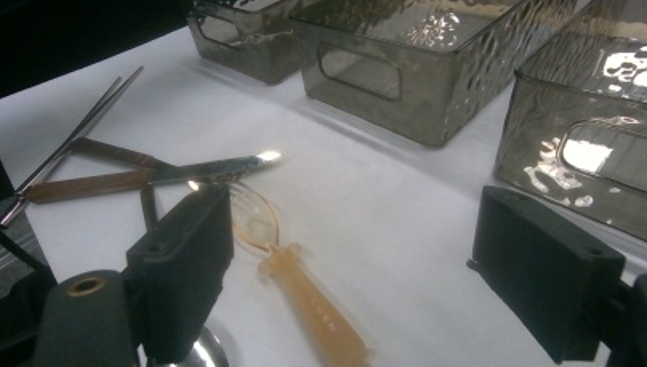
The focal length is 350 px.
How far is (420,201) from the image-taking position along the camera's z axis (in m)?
0.23

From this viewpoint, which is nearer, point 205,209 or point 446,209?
point 205,209

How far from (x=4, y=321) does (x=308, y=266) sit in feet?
0.89

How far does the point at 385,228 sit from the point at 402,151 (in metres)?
0.08

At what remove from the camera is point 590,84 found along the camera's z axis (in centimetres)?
30.3

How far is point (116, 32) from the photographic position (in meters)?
0.68

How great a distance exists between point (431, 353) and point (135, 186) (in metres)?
0.24

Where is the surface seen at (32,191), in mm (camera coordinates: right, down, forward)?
(-237, 7, 280)

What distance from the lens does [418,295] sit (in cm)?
18.5

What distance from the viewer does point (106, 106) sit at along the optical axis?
1.254ft

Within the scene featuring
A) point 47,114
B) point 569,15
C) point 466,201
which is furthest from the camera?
point 47,114

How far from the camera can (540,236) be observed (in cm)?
7.7

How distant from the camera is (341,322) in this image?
6.65 inches

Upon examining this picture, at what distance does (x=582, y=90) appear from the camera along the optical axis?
166mm

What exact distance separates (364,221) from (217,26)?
279 millimetres

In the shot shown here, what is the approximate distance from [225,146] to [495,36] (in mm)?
226

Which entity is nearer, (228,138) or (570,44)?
(570,44)

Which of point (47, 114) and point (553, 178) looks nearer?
point (553, 178)

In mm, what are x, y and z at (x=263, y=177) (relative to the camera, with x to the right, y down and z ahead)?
(-46, -5, 267)

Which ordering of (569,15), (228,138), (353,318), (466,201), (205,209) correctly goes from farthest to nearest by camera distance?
(569,15), (228,138), (466,201), (353,318), (205,209)

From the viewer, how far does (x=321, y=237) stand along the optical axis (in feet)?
0.72

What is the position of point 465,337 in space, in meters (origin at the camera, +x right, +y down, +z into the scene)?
(0.068, 0.074, 0.167)

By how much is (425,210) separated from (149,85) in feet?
1.15
